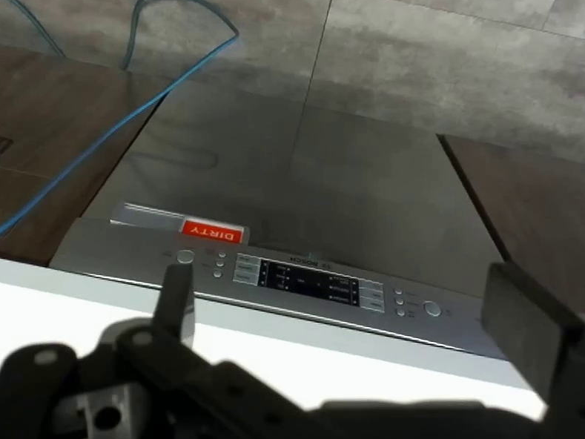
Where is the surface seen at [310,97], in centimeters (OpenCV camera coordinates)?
(4.0, -28.8, 129.2)

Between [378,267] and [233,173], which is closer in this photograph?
[378,267]

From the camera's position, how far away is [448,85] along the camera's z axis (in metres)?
1.27

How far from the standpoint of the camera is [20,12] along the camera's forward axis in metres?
1.23

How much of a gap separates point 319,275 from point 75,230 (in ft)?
0.98

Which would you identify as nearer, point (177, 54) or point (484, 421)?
point (484, 421)

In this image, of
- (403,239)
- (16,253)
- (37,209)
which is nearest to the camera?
(16,253)

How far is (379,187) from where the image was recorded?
0.93 meters

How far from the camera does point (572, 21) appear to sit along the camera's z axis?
1.19 metres

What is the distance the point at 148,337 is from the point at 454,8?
122.7 centimetres

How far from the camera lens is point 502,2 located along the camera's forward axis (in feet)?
3.86

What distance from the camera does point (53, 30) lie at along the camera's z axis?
124.4cm

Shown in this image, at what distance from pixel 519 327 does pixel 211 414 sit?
0.313 ft

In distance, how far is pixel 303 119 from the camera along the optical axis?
1135mm

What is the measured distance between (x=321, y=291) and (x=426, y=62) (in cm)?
78.8

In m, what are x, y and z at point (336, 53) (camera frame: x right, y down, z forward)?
(0.098, -0.374, 1.239)

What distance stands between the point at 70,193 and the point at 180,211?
0.16 metres

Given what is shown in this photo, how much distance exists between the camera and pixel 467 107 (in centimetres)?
129.5

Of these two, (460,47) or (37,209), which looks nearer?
(37,209)

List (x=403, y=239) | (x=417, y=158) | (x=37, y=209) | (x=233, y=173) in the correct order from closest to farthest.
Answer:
(x=37, y=209) < (x=403, y=239) < (x=233, y=173) < (x=417, y=158)

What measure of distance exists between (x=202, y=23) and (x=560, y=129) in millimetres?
857

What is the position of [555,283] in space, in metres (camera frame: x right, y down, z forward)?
(0.350, 0.086, 0.769)

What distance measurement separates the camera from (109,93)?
3.539 feet
